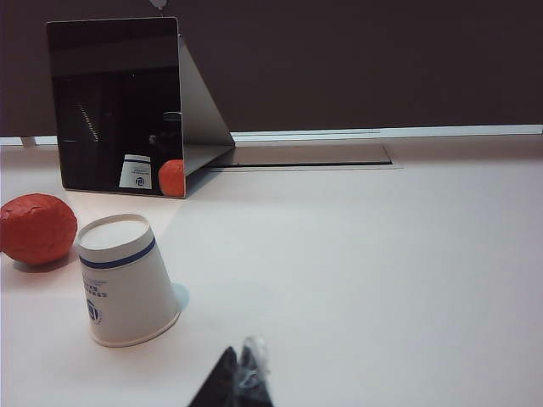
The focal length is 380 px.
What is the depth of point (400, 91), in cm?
68.6
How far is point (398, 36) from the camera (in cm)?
64.2
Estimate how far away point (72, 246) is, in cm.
43.7
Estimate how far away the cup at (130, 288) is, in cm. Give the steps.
Actual size ≈ 10.4 cm
Endpoints: (118, 214), (139, 343)
Size in the image = √((139 - 118)² + (343 - 214)²) = 131 px
Distance from the camera = focal length · actual size / size in the image = 380 · 10.4 / 131 = 30.2 cm
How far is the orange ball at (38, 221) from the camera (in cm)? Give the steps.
Actual size ≈ 7.1 cm
Endpoints: (38, 193), (38, 264)
Size in the image = 264 - 193 = 71 px
Distance from the camera = focal length · actual size / size in the image = 380 · 7.1 / 71 = 38.0 cm
